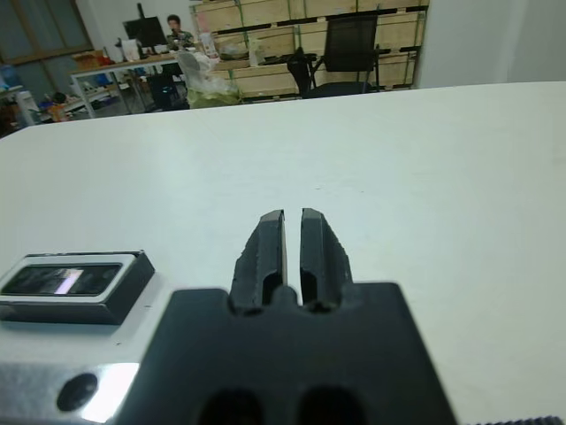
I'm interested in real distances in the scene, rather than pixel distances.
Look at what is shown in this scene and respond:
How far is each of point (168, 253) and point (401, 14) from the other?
273.2 centimetres

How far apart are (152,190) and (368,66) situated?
7.428 feet

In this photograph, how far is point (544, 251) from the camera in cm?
18.3

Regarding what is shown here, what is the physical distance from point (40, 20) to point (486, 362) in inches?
217.31

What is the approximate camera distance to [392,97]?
0.532 m

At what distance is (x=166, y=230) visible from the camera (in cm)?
25.2

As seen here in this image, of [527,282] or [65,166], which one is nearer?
[527,282]

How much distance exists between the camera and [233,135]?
1.494 ft

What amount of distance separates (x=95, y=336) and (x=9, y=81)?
4.139 meters

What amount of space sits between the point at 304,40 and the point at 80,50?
12.462 feet

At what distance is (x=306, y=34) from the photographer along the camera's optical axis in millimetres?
2290

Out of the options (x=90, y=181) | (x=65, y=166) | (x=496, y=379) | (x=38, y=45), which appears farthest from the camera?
(x=38, y=45)

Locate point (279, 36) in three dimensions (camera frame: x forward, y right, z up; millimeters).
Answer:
(2497, -118, 1818)

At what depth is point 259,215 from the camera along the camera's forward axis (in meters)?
0.256

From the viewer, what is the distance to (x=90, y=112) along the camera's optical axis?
319.2 cm

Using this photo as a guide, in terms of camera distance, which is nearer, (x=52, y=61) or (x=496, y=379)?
(x=496, y=379)

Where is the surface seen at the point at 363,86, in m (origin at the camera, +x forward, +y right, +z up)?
(2.009, 0.549, 1.080)

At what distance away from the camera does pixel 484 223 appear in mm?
213

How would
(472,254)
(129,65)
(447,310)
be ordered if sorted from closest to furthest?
1. (447,310)
2. (472,254)
3. (129,65)

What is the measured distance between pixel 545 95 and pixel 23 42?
525.8 cm

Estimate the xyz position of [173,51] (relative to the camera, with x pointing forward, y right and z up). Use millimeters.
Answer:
(3104, -1410, 2089)

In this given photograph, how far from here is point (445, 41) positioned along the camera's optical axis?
2.064 meters

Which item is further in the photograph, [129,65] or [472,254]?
[129,65]
